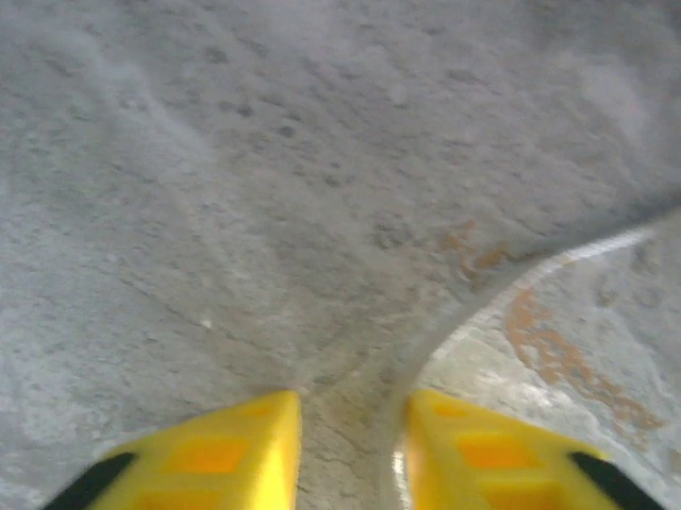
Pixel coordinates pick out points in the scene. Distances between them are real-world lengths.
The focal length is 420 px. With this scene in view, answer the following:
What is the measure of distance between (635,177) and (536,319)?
0.034 meters

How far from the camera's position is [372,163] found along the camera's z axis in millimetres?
79

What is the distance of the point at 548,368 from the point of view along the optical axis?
0.302 ft

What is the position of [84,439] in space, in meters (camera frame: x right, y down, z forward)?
(-0.061, 0.043, 0.096)

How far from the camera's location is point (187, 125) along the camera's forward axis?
76 mm

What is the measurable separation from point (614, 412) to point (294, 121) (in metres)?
0.096

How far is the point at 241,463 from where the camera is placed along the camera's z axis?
0.062 meters

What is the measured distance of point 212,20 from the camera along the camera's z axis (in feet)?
0.234

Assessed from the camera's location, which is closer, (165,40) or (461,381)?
(165,40)

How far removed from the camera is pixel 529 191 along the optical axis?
0.081 metres

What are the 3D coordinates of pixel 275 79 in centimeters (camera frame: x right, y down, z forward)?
(-1.3, -3.2, 7.4)

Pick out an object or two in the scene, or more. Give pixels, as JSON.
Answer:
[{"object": "lace", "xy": [500, 282]}]

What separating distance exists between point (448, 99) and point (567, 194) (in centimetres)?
3.0

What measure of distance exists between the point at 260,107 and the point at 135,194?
2.9 cm

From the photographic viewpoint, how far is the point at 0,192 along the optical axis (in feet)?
0.260

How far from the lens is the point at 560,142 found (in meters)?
0.078
